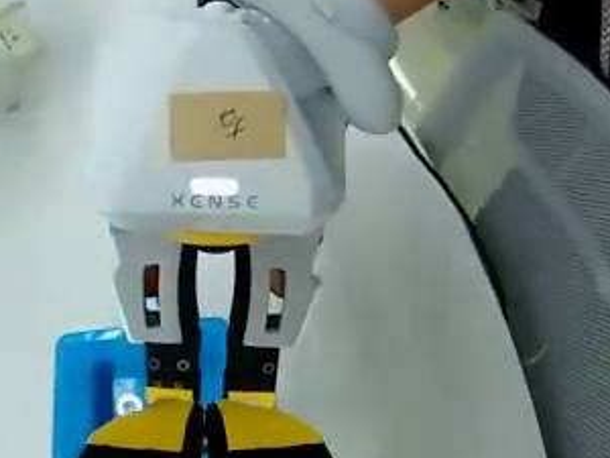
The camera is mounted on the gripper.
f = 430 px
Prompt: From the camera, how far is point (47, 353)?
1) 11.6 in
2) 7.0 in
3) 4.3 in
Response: 1)

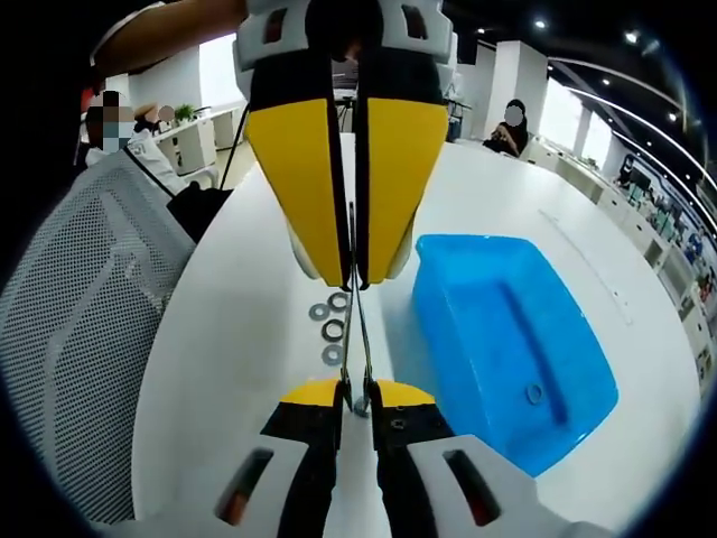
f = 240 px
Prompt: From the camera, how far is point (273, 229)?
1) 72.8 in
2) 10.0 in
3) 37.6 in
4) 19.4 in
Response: 2)

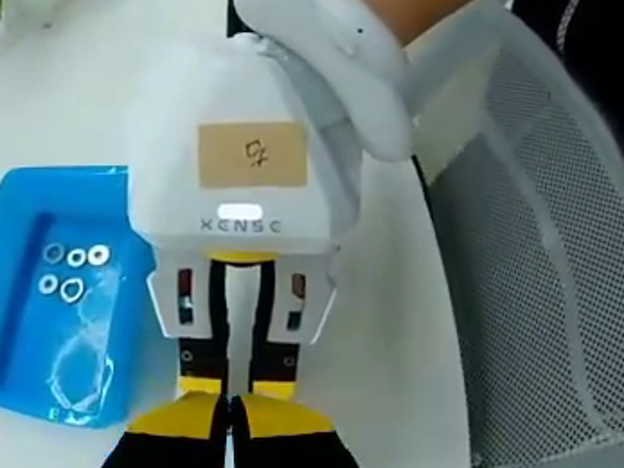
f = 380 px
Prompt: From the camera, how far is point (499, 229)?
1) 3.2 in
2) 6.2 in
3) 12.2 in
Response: 3)

